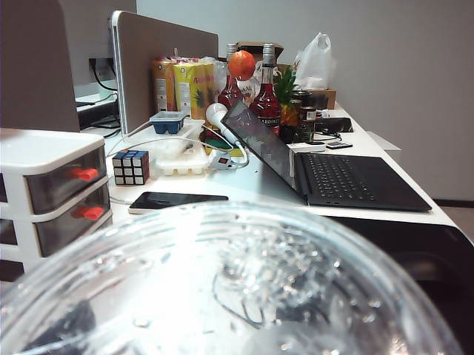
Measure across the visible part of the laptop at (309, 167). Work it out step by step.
Physical size ~ 34.2 cm
Opposite edges: (240, 140), (419, 211)
Apparent size = sqrt((419 - 240)**2 + (211 - 140)**2) = 193 px
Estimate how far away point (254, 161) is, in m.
0.858
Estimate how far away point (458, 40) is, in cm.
170.0
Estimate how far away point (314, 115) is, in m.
1.019
